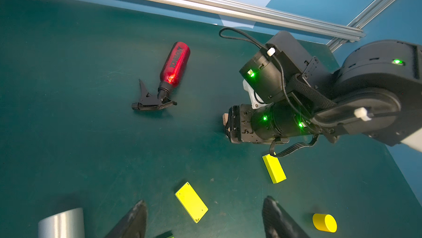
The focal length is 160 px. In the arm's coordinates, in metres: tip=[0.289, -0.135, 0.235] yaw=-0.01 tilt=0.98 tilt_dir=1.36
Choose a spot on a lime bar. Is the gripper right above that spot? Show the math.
Lime bar: at (191, 201)
Spot straight below the gripper: (167, 204)
Offset right in the image ≈ 0.042 m
Offset up in the image ≈ 0.002 m
Image right, in the arm's axes = (cos(yaw), sin(yaw)) = (cos(-0.01), sin(-0.01)) = (1.000, -0.010)
Image up, in the arm's axes = (-sin(yaw), cos(yaw)) = (0.010, 1.000)
Move = offset right * image right + offset up * image up = 0.042 * (1.000, -0.010) + 0.002 * (0.010, 1.000) = (0.042, 0.002) m
Target = tip + move = (0.289, -0.135) + (0.042, 0.002) = (0.331, -0.133) m
Length of the move = sqrt(0.042^2 + 0.002^2) = 0.042 m
Lined up (within 0.02 m)? 0.042 >= 0.02, so no
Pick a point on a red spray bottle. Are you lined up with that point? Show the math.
Red spray bottle: at (174, 63)
Spot straight below the gripper: (167, 204)
Offset right in the image ≈ -0.015 m, ignoring height (the point only appears right of the landing spot because of the viewpoint)
Offset up in the image ≈ 0.261 m
Image right, in the arm's axes = (cos(yaw), sin(yaw)) = (cos(-0.01), sin(-0.01)) = (1.000, -0.010)
Image up, in the arm's axes = (-sin(yaw), cos(yaw)) = (0.010, 1.000)
Move = offset right * image right + offset up * image up = -0.015 * (1.000, -0.010) + 0.261 * (0.010, 1.000) = (-0.012, 0.261) m
Target = tip + move = (0.289, -0.135) + (-0.012, 0.261) = (0.277, 0.126) m
Length of the move = sqrt((-0.012)^2 + 0.261^2) = 0.261 m
Lined up (within 0.02 m)? 0.261 >= 0.02, so no
